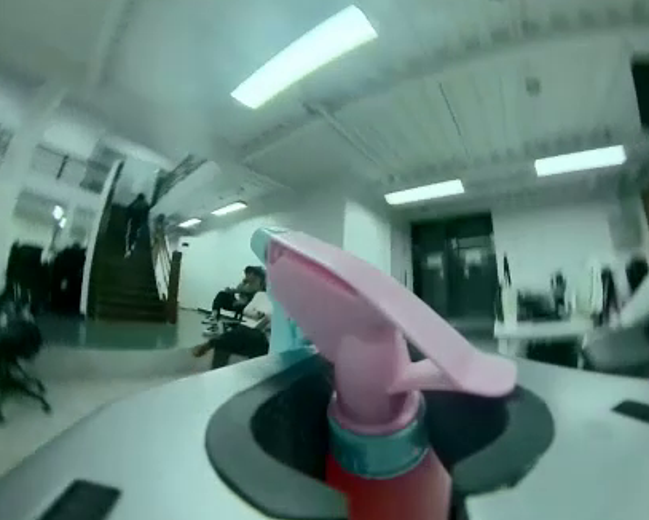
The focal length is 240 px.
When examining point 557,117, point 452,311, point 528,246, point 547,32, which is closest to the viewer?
point 547,32

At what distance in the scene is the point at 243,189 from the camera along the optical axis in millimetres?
4288

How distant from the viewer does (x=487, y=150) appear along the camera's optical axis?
261.6 centimetres

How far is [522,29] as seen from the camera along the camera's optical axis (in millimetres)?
933

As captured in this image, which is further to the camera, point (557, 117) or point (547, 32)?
point (557, 117)

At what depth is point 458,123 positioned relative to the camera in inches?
86.69

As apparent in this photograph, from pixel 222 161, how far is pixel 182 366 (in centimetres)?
261.0

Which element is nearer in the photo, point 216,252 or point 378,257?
point 378,257

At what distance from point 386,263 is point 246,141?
3101mm

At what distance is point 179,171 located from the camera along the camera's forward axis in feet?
16.253

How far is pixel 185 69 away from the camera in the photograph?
5.727ft

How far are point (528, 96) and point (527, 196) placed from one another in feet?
9.187

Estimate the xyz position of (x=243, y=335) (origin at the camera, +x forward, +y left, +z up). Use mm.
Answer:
(2233, 755, -703)

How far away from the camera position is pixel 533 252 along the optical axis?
3476mm

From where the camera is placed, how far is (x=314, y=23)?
1303 millimetres

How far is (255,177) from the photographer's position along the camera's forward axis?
3.557 meters

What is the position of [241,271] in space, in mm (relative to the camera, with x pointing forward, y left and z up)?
(4629, 1576, -243)

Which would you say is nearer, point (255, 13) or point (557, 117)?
point (255, 13)

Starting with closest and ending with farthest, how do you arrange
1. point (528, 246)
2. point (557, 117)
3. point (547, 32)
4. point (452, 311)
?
point (547, 32) → point (557, 117) → point (528, 246) → point (452, 311)

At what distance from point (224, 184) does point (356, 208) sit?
7.815 feet

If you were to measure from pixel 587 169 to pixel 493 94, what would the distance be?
2.828 meters

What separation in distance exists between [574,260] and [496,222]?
1.677 metres

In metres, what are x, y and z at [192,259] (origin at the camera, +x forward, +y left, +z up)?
(5.719, 3.217, -0.040)
